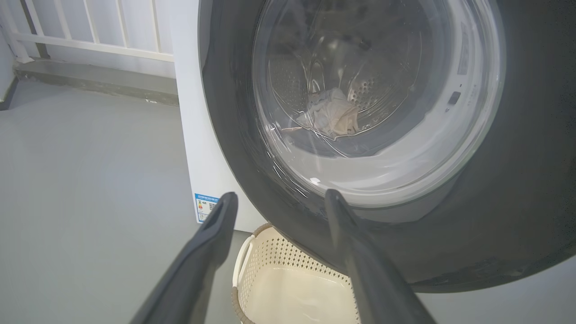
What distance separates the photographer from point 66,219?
1.766 feet

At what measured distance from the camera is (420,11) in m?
0.29

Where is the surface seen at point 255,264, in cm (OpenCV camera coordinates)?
(-6.7, 23.0, 47.4)

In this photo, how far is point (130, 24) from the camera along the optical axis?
2.884 feet

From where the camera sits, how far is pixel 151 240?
21.09 inches

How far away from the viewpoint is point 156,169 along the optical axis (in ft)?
2.44

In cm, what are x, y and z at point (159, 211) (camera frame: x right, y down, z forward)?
(-35.4, 14.9, 61.1)

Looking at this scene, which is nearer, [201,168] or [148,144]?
[201,168]

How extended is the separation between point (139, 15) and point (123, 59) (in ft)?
0.89

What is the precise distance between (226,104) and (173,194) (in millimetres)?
444

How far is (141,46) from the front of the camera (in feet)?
3.06

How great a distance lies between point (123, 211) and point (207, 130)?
39.7cm

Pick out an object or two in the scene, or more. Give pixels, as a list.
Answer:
- garments (333,114)

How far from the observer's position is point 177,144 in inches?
34.02

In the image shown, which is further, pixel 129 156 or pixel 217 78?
pixel 129 156

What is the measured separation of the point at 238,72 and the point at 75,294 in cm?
53.0

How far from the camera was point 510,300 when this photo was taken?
523mm

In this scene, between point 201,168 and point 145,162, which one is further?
point 145,162
